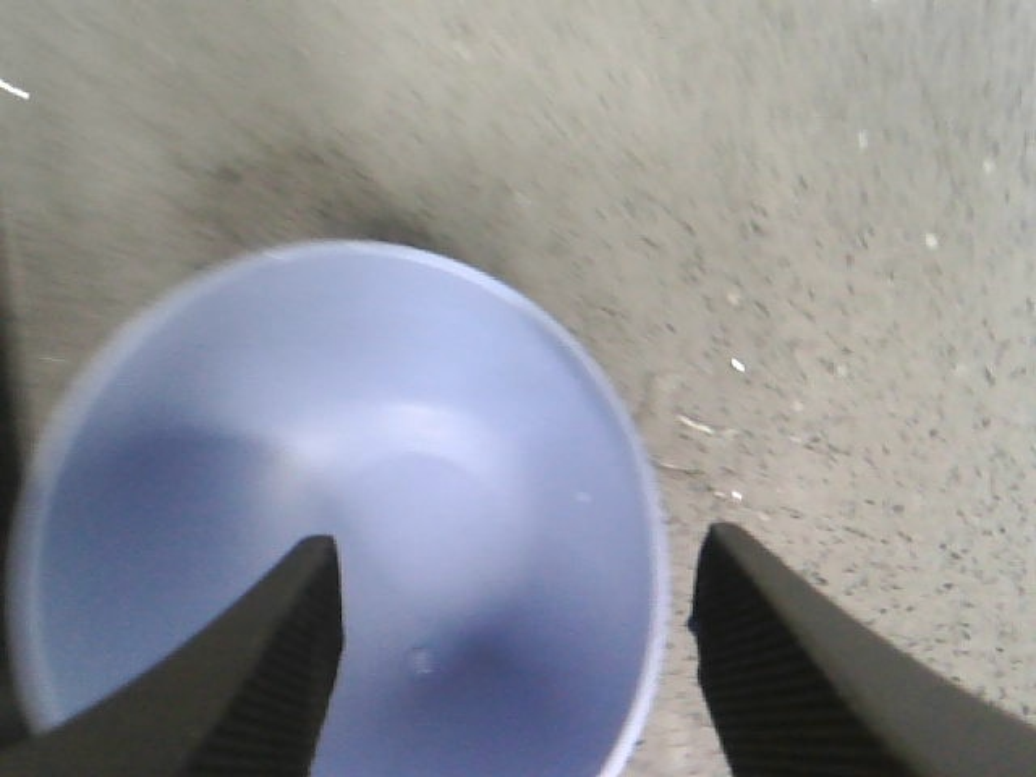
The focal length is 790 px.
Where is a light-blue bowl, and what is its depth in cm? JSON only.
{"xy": [368, 395], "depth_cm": 24.6}
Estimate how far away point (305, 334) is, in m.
0.223
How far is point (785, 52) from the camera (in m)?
0.267
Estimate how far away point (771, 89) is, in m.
0.265
